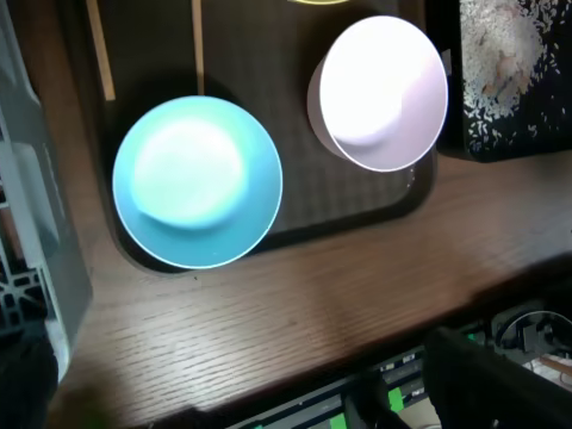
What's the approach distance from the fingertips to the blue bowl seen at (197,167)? 22.5 centimeters forward.
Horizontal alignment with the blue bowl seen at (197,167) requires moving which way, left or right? I'm going with left.
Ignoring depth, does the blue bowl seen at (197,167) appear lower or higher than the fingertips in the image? In the image, the blue bowl seen at (197,167) appears higher than the fingertips.
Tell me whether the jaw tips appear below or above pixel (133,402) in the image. In the image, the jaw tips are above pixel (133,402).
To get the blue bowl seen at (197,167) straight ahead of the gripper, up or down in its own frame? You'd move down.
